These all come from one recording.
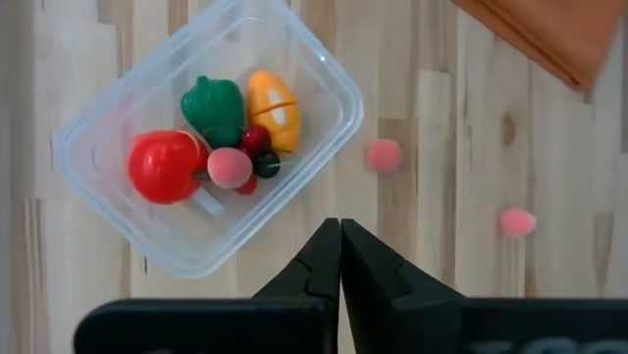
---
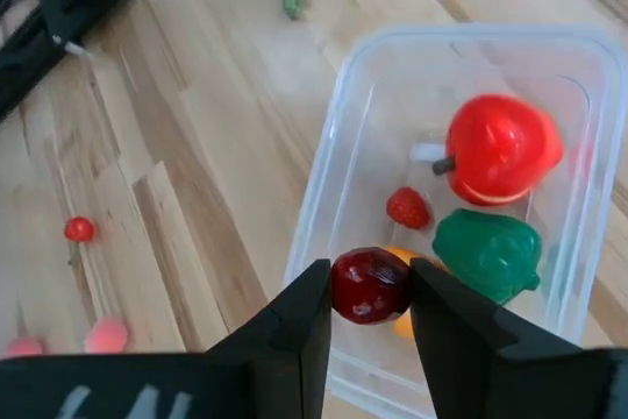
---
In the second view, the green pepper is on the right.
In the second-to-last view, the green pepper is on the left.
